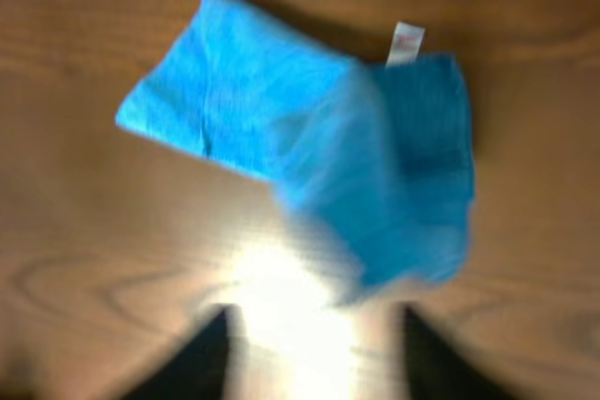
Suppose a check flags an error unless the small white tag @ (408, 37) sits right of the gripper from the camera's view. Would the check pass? yes
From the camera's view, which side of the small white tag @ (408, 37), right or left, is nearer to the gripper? left
